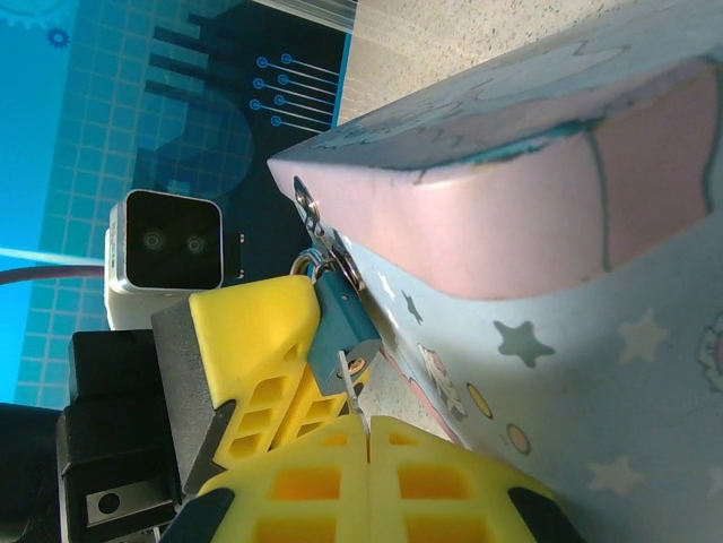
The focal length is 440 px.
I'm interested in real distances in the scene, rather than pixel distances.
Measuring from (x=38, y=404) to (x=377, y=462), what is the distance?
0.788 meters

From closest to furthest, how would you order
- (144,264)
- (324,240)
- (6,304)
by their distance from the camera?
(324,240) → (144,264) → (6,304)

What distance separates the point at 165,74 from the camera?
0.708m

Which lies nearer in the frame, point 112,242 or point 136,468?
point 136,468

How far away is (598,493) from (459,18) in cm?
39.4

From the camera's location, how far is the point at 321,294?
4.70 inches

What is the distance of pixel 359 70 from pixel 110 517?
2.065 ft

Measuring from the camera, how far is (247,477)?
67mm

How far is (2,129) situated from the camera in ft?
2.100

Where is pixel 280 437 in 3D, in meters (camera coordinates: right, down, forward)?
(-0.026, 0.051, 0.139)

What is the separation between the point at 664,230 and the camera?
0.150 ft

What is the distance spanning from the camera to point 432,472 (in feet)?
0.235

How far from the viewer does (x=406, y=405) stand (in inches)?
13.67

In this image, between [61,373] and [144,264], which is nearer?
[144,264]

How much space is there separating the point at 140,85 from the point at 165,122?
0.066 m

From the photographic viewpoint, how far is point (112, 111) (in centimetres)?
68.6

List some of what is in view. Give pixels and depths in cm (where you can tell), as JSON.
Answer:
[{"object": "brass keyhole", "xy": [356, 364], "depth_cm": 11.9}, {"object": "key", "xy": [353, 390]}, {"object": "small teal padlock", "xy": [341, 318], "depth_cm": 11.3}]

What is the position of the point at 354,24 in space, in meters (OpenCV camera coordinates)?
(-0.015, -0.411, 0.717)
